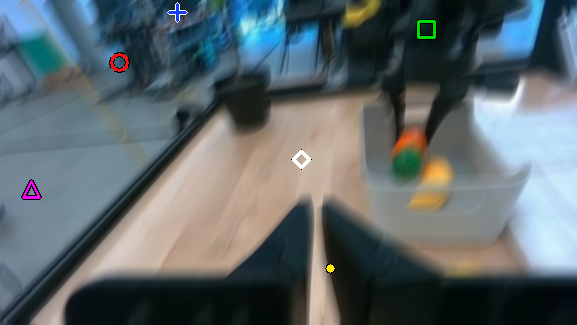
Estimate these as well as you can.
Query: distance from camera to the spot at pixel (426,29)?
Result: Looking through the camera, the spot at pixel (426,29) is about 28.3 cm away.
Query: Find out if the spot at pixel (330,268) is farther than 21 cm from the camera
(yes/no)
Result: No.
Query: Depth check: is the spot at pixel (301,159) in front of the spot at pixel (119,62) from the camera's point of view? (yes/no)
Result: Yes.
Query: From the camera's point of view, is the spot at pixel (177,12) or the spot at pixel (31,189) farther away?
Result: Of the pair the spot at pixel (31,189) and the spot at pixel (177,12), the one farther out is the spot at pixel (177,12).
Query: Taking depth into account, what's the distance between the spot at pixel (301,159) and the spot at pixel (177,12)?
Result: As the crow flies, the spot at pixel (301,159) to the spot at pixel (177,12) is 442.8 cm.
